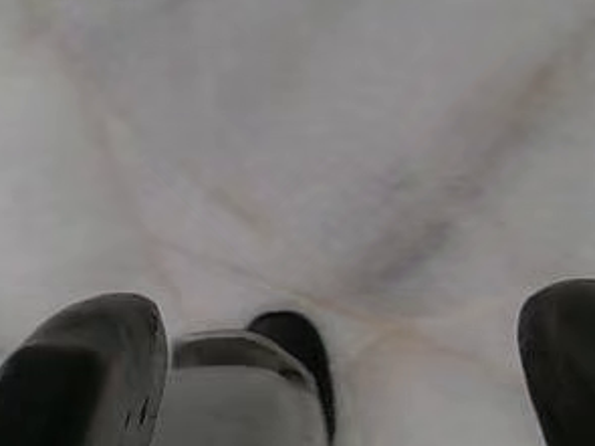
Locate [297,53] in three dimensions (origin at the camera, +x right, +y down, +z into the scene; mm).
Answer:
(0, -132, 637)

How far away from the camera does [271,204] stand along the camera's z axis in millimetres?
633

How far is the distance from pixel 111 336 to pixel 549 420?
50 millimetres

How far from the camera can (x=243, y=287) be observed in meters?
0.63

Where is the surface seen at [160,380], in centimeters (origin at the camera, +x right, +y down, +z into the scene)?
(-1.7, 1.9, 10.0)

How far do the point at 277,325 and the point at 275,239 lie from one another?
67 millimetres

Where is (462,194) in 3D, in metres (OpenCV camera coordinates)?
(0.125, -0.021, 0.623)

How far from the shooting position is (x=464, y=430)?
0.62m

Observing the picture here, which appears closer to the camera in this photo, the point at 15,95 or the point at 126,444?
the point at 126,444

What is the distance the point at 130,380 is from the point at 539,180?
1.893 ft

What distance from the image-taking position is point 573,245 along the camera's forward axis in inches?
24.34

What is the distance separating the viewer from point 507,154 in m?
0.62

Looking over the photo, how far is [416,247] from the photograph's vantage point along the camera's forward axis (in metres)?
0.62

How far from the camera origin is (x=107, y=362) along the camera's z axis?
0.250ft

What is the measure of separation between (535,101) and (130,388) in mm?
588

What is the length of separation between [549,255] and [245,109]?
0.846 feet

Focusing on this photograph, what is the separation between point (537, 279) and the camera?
2.029 feet

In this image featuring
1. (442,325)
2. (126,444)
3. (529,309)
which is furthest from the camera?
(442,325)

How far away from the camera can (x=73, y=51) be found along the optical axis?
2.138 feet

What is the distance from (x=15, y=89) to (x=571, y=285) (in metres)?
0.62

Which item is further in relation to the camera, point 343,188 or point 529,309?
point 343,188

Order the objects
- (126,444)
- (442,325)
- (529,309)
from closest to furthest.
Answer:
(126,444) → (529,309) → (442,325)
